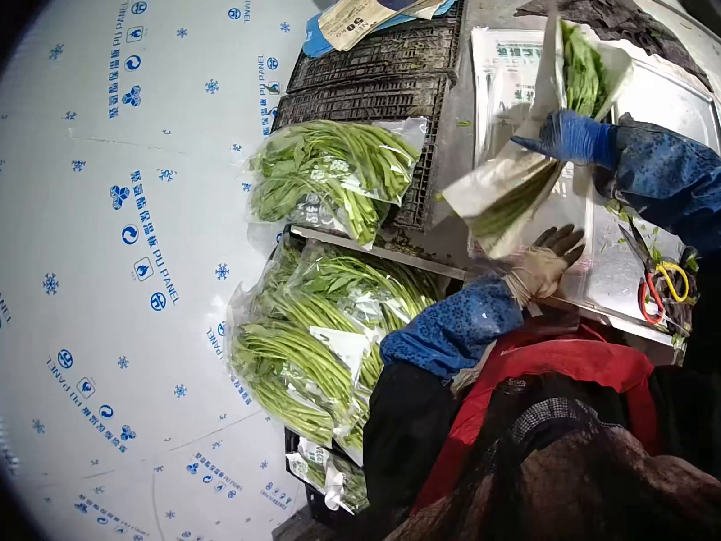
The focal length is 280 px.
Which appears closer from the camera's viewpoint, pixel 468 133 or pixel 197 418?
pixel 468 133

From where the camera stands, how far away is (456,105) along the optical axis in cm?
56.5

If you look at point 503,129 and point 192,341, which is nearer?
point 503,129

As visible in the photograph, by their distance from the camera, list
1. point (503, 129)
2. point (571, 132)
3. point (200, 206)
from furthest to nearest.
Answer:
1. point (200, 206)
2. point (503, 129)
3. point (571, 132)

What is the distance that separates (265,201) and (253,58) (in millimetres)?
536

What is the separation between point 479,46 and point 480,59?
0.159ft

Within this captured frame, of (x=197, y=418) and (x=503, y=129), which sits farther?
(x=197, y=418)

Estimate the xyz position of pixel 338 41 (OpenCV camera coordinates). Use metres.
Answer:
(-0.085, -0.722, 0.655)

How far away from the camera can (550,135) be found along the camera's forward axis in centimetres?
28.1

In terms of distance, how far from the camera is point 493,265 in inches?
21.48

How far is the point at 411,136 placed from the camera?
0.56 metres

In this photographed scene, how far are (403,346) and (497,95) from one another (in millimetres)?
591

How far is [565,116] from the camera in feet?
0.82

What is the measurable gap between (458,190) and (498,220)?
0.321 feet

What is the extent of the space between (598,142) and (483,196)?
0.692ft

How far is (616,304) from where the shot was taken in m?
0.38

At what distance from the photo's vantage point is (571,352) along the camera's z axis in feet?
0.75

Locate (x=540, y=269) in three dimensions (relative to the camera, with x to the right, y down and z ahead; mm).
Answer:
(253, -2, 331)

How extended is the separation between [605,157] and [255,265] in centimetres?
98.8

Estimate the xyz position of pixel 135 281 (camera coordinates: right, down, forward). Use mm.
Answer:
(-626, 31, 580)

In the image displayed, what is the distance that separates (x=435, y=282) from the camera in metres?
0.71

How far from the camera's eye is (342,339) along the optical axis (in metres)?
0.71

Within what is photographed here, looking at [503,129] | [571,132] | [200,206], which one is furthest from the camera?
[200,206]
